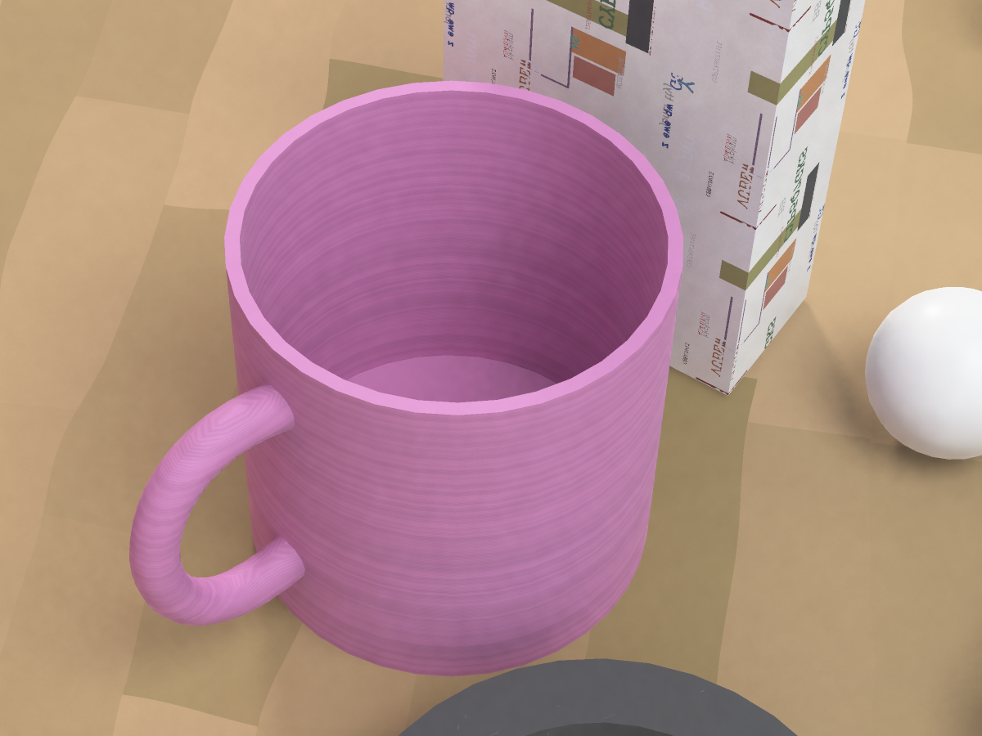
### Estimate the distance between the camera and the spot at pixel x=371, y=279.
Around 0.50m

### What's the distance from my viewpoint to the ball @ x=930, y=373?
Around 0.49m

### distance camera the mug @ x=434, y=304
Around 0.52m

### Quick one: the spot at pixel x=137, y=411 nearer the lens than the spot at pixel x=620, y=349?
No

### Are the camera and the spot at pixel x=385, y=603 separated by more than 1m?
No

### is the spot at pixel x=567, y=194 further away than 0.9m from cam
No

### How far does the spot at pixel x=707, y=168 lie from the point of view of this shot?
Around 0.48m

